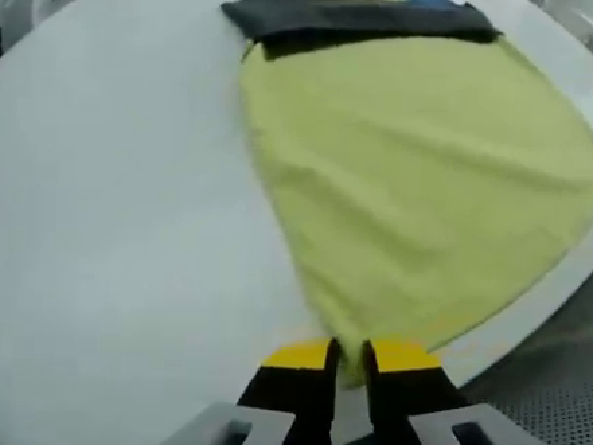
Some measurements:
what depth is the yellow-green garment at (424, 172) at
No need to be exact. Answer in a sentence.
Looking through the camera, the yellow-green garment at (424, 172) is about 16 centimeters away.
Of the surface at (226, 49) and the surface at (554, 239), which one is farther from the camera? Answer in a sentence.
Comparing the surface at (226, 49) and the surface at (554, 239), the more distant object is the surface at (226, 49).
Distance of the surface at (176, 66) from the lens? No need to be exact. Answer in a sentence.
Looking through the camera, the surface at (176, 66) is about 22 centimeters away.
